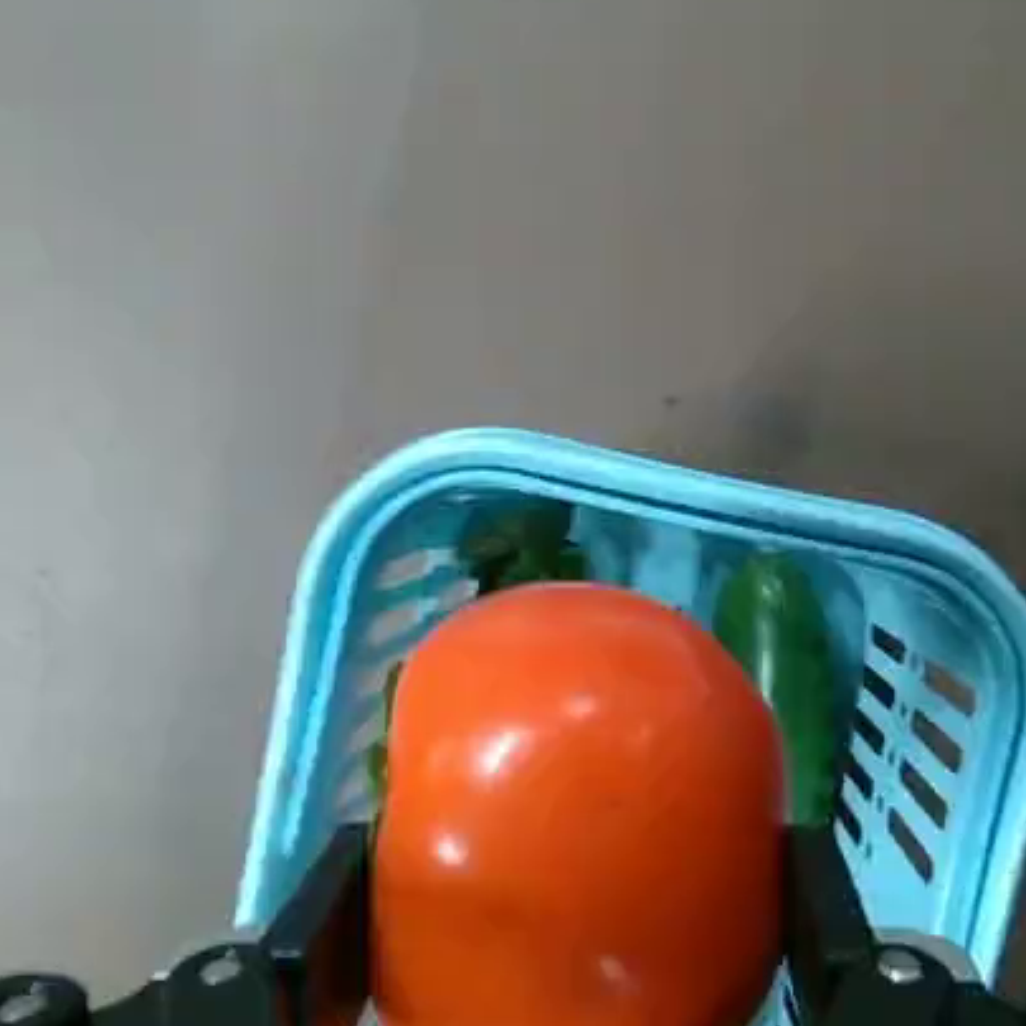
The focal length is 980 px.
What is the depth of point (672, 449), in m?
0.395
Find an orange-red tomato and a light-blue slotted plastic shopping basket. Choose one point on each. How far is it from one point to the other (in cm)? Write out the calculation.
Orange-red tomato: at (576, 877), depth ≈ 12.0 cm
Light-blue slotted plastic shopping basket: at (953, 725), depth ≈ 28.6 cm
Gap across the image ≈ 10.0 cm
Depth gap = 28.6 − 12.0 = 16.6 cm
Distance = √(gap across the image² + depth gap²) = √(10.0² + 16.6²) = 19.4 cm
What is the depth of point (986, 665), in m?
0.263
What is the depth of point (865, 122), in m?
0.384
